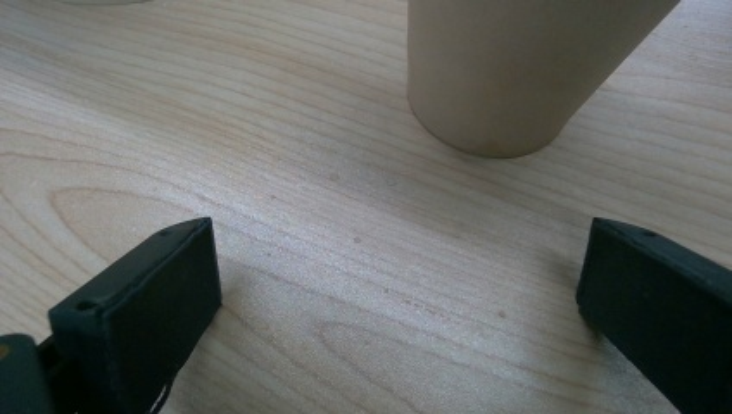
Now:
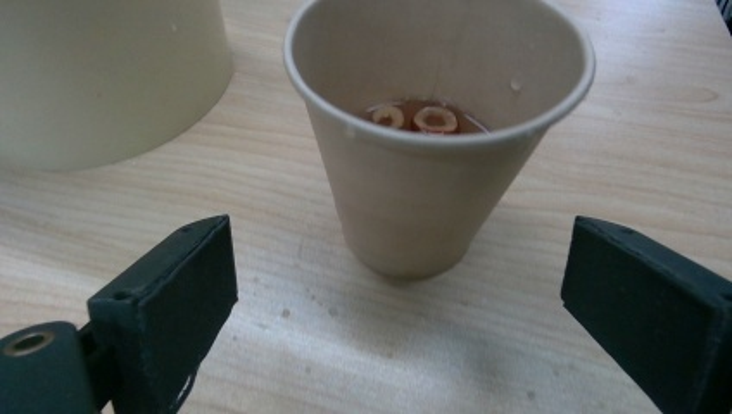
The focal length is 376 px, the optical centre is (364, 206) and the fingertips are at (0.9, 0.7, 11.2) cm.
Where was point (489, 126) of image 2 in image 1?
out of view
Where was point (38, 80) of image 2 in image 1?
out of view
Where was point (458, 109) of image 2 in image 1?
out of view
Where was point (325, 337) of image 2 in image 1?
[380, 206]
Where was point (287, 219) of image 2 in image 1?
[342, 78]
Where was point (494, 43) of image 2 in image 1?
out of view
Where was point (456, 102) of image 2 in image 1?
out of view
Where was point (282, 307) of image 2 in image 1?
[331, 171]
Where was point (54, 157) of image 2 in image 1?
out of view
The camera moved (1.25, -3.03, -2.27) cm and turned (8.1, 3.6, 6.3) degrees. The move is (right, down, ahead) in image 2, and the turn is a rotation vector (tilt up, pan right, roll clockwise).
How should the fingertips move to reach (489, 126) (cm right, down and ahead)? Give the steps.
Match in image 1: out of view, so can't triangulate
Depth ≈ 13.8 cm
Right of the camera = (x − centre x) × depth ÷ focal length = (489 − 364) × 13.8 ÷ 376 = 4.6 cm
Down from the camera = (y − centre y) × depth ÷ focal length = (126 − 206) × 13.8 ÷ 376 = -2.9 cm
From the fingertips = (right, down, depth) − fingertips = (4.6, -2.9, 13.8) − (0.9, 0.7, 11.2) = (3.7, -3.6, 2.6) cm
Would closing now pinch that exact spot? no
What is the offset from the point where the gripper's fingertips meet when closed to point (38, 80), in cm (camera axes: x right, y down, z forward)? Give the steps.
Match in image 1: out of view, so can't triangulate
Depth ≈ 14.0 cm
Right of the camera = (x − centre x) × depth ÷ focal length = (38 − 364) × 14.0 ÷ 376 = -12.1 cm
Down from the camera = (y − centre y) × depth ÷ focal length = (80 − 206) × 14.0 ÷ 376 = -4.7 cm
From the fingertips = (right, down, depth) − fingertips = (-12.1, -4.7, 14.0) − (0.9, 0.7, 11.2) = (-13.0, -5.4, 2.8) cm
Would closing now pinch that exact spot? no
